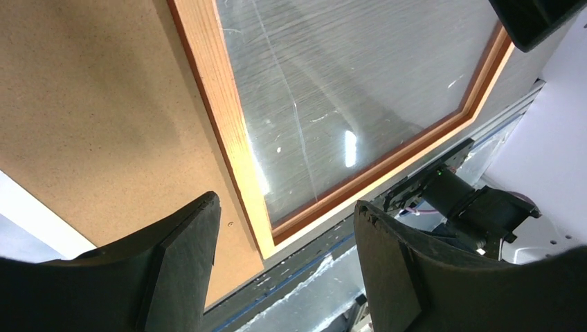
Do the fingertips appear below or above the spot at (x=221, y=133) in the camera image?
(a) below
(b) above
a
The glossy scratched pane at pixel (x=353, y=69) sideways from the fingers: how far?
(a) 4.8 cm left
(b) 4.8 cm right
b
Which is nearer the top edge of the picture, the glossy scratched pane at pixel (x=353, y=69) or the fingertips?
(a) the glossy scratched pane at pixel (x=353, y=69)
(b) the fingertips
a
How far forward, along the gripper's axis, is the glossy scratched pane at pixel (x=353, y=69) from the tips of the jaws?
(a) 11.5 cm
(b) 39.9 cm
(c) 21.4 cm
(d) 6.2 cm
a
